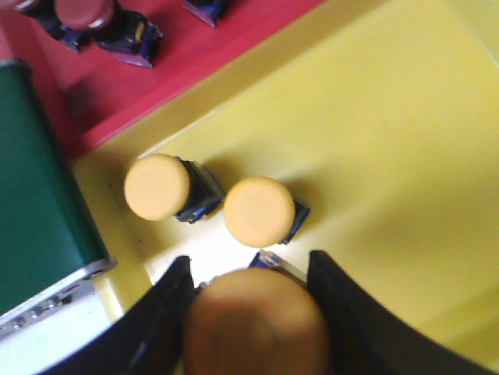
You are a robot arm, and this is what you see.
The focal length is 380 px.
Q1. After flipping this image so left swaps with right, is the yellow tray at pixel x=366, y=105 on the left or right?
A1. left

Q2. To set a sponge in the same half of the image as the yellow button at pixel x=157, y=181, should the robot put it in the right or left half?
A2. left

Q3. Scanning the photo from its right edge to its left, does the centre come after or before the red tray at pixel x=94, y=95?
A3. before

